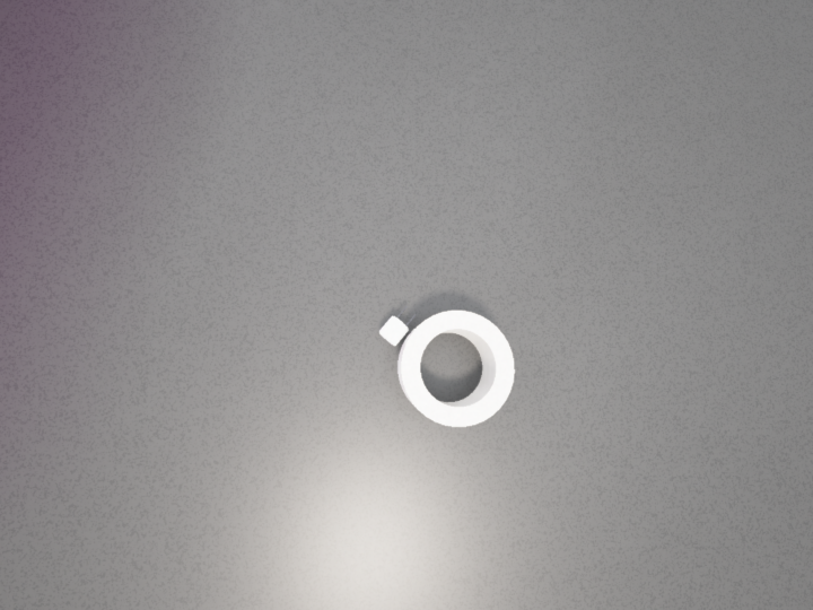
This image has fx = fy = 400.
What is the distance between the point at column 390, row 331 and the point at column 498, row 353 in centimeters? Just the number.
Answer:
11.1
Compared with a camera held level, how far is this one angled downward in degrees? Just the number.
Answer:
80
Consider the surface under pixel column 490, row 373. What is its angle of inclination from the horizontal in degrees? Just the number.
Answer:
89
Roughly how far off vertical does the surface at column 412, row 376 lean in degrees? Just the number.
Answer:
90
